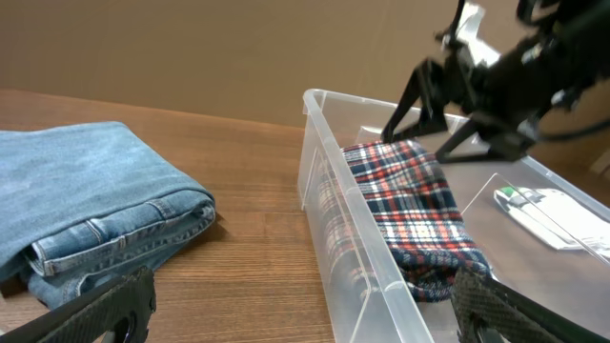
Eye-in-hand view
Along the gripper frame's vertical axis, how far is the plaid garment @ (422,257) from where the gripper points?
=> In the tool frame, the vertical correction needed to align with the plaid garment @ (422,257) is 4.7 inches down.
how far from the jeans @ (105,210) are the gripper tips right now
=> The gap between the jaw tips and the jeans is about 9.5 inches.
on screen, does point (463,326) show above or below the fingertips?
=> In the picture, point (463,326) is below the fingertips.
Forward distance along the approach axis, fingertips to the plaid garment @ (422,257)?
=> The remaining forward travel before the fingers are even with the plaid garment @ (422,257) is 5.8 inches.
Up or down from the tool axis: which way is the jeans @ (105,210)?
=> For pointing at the jeans @ (105,210), the required vertical shift in the tool frame is down.
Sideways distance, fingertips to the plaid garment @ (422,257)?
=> Measured left/right from the fingertips, the plaid garment @ (422,257) sits 4.2 inches right.
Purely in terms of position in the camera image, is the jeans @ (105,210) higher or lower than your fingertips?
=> In the camera image, the jeans @ (105,210) appears higher than the fingertips.
